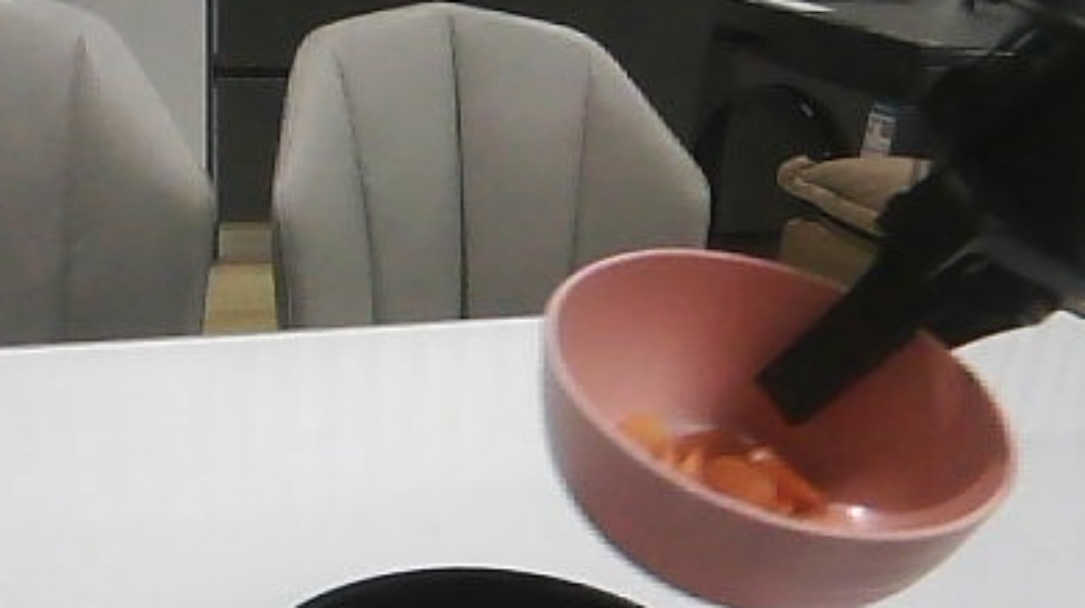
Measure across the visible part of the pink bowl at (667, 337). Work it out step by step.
True span ~ 12.3 cm
Edge pixels: (545, 331), (962, 539)
Apparent span = sqrt((962 - 545)**2 + (539 - 331)**2) = 466 px
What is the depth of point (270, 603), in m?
0.63
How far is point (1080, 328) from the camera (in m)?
1.11
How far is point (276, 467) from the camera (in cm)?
76.6
